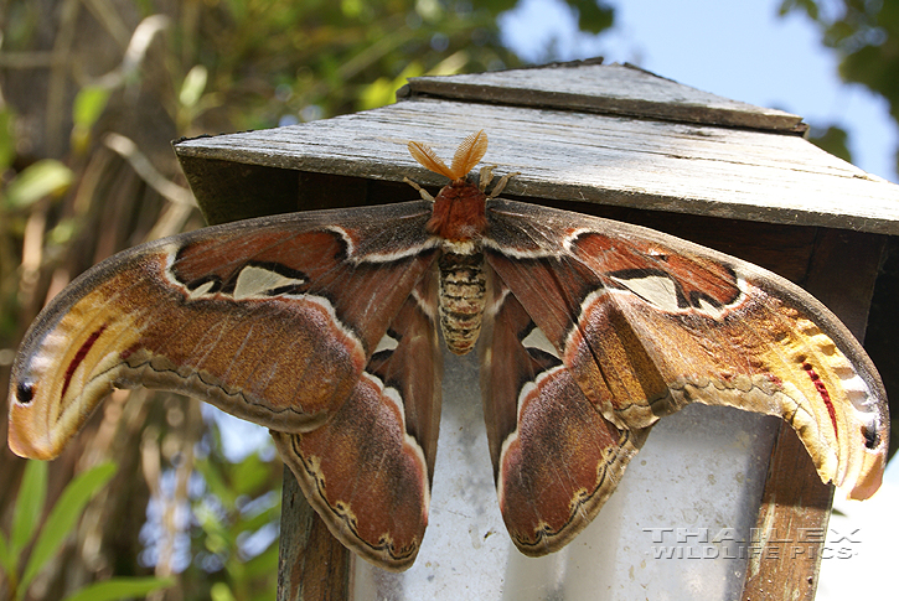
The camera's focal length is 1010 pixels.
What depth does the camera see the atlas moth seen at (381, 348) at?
24.3 centimetres from the camera.
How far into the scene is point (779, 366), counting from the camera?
Depth: 21.9 centimetres.
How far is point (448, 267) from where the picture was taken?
Somewhere near 23.7 centimetres.
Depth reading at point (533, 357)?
Its depth is about 24.2 centimetres.
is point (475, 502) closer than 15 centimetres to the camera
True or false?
False.
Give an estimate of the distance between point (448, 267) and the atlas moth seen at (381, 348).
My estimate is 2.6 centimetres.
